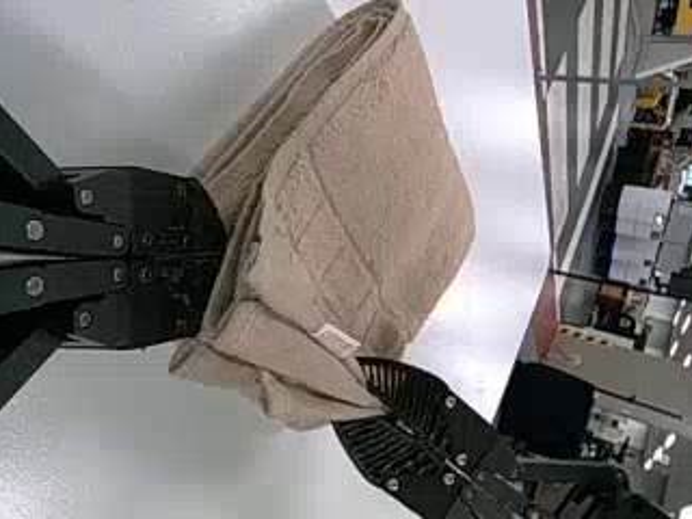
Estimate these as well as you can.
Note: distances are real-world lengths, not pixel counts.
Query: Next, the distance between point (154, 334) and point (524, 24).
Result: My estimate is 49.5 cm.
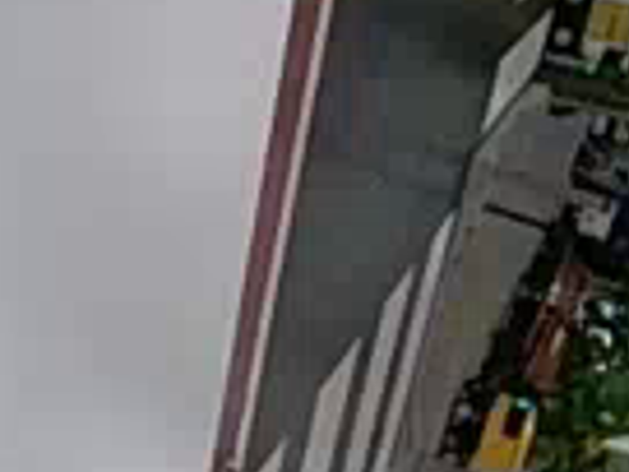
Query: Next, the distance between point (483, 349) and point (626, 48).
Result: My estimate is 309.2 cm.
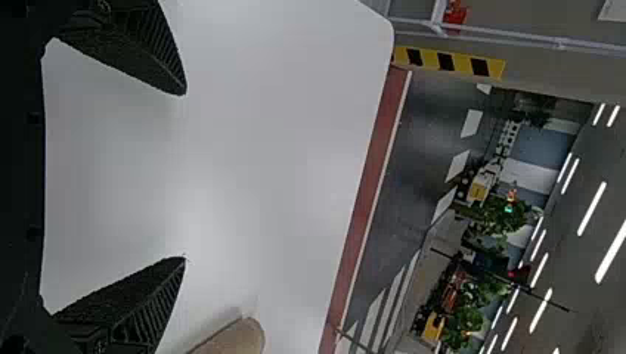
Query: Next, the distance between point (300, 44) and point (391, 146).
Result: My estimate is 287.0 cm.
